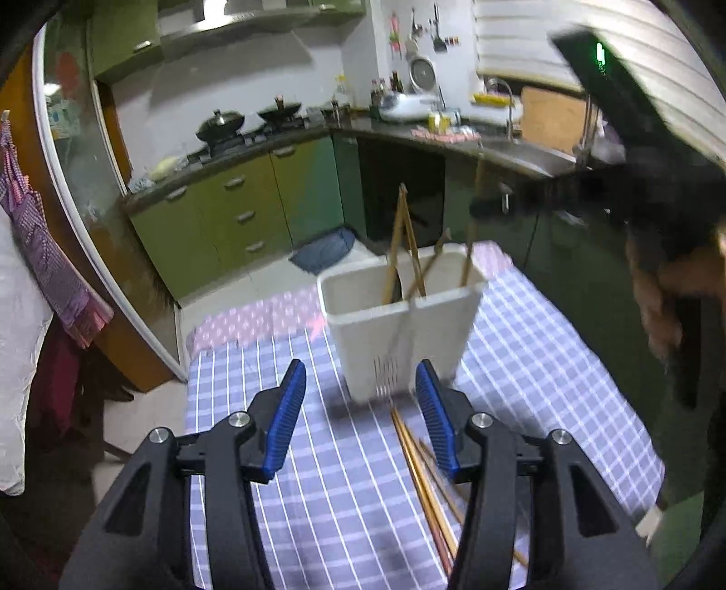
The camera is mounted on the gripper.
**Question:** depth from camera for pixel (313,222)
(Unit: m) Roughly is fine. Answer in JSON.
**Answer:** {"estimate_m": 1.83}

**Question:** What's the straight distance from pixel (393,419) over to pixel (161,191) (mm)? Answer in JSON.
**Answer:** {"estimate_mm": 1544}

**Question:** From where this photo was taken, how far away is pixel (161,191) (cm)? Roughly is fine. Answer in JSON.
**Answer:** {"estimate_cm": 113}

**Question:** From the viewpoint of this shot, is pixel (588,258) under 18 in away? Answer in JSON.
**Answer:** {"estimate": false}

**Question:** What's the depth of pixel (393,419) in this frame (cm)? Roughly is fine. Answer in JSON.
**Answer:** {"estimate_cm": 30}

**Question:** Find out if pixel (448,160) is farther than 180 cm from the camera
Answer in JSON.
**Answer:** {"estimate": false}

